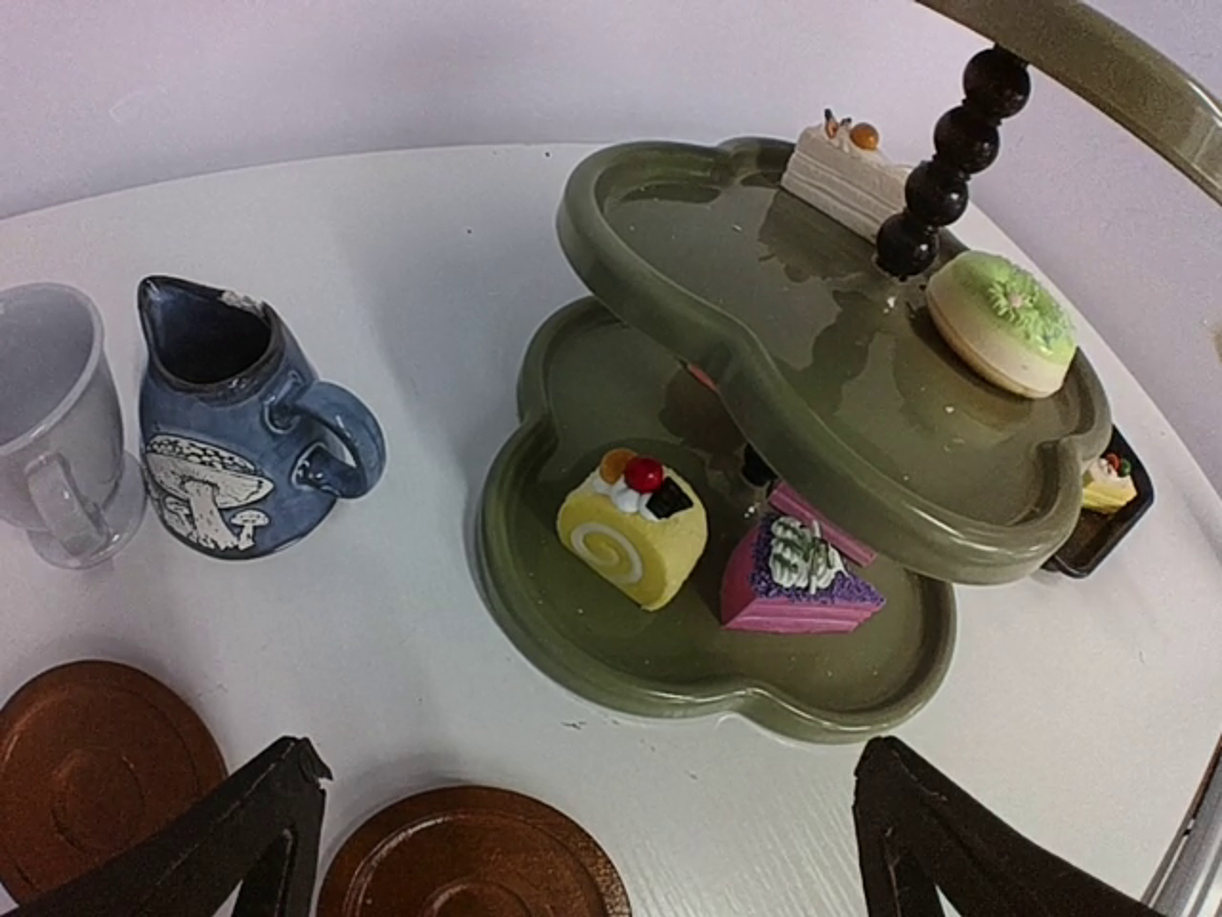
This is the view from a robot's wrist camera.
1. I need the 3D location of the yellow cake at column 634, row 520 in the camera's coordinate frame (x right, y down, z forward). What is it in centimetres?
(1.6, 2.8, 24.7)
